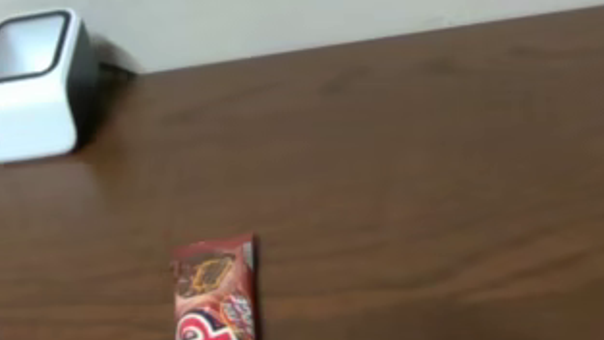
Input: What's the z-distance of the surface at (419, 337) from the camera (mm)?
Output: The estimated depth of the surface at (419, 337) from the camera is 298 mm.
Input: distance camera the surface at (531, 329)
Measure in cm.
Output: Measured from the camera, the surface at (531, 329) is 29.0 cm away.
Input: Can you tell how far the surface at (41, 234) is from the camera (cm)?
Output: The camera sees the surface at (41, 234) at a depth of 41.9 cm.
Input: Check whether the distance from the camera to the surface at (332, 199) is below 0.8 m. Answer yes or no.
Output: Yes
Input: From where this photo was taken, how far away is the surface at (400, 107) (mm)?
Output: The distance from the camera to the surface at (400, 107) is 476 mm.
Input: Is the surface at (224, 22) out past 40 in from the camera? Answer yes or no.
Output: No
